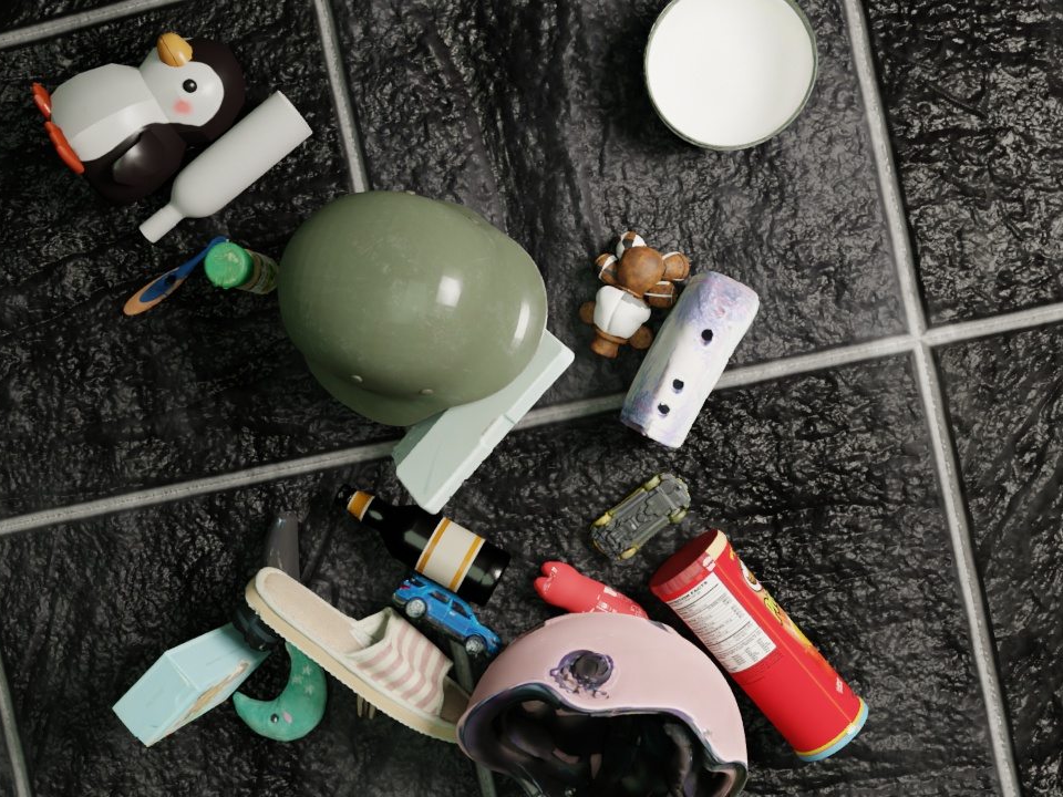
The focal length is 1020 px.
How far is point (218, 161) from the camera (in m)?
0.990
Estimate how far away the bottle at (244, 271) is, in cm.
98.7
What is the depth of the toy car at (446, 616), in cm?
100.7
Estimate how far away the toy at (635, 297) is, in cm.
97.2
